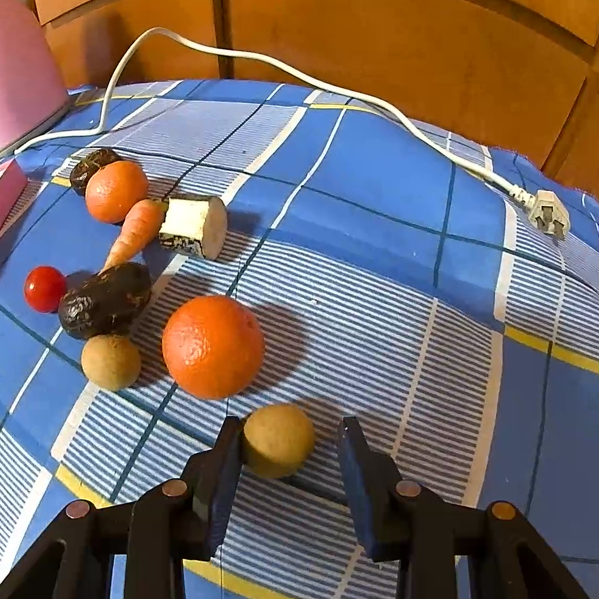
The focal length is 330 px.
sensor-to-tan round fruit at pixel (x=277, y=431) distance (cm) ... 10.5
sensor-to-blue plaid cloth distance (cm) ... 13.9
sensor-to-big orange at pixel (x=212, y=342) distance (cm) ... 10.8
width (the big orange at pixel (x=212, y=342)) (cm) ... 3.7
